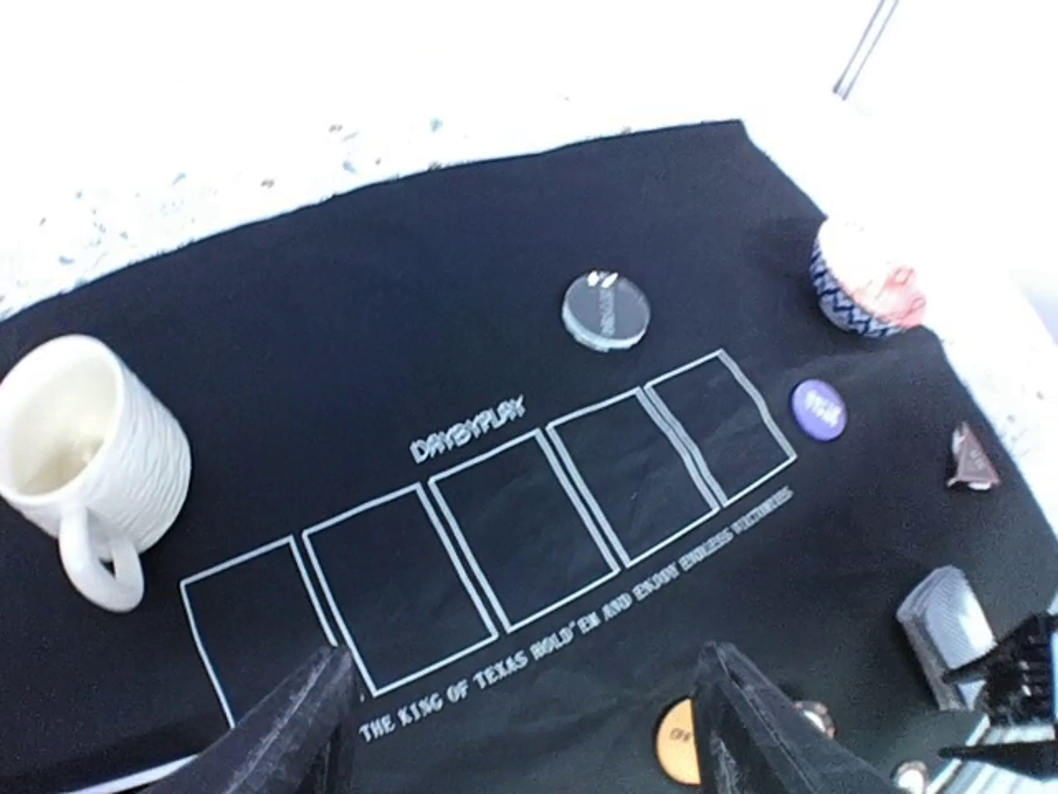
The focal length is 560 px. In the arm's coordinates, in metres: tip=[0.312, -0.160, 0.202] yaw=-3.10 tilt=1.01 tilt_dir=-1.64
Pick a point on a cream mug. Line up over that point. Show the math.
Cream mug: at (90, 470)
Spot straight below the gripper: (462, 692)
Gap right in the picture ~ -0.177 m
Gap up in the picture ~ 0.068 m
Picture right, in the arm's axes = (cos(yaw), sin(yaw)) = (cos(-3.10), sin(-3.10)) = (-0.999, -0.042)
Picture up, in the arm's axes = (-sin(yaw), cos(yaw)) = (0.042, -0.999)
Move = gap right * picture right + gap up * picture up = -0.177 * (-0.999, -0.042) + 0.068 * (0.042, -0.999) = (0.180, -0.060) m
Goal = tip + move = (0.312, -0.160) + (0.180, -0.060) = (0.492, -0.220) m
Length of the move = sqrt(0.180**2 + (-0.060)**2) = 0.190 m
Lined up already (within 0.02 m)? 0.190 >= 0.02, so no
